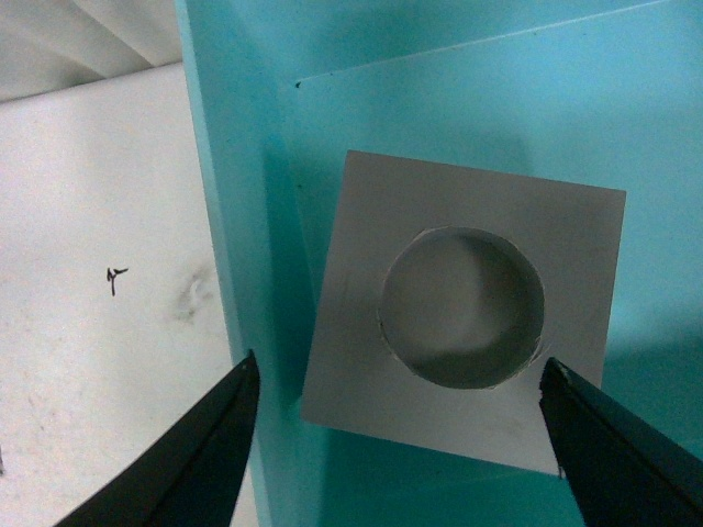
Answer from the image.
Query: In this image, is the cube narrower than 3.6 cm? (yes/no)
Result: No.
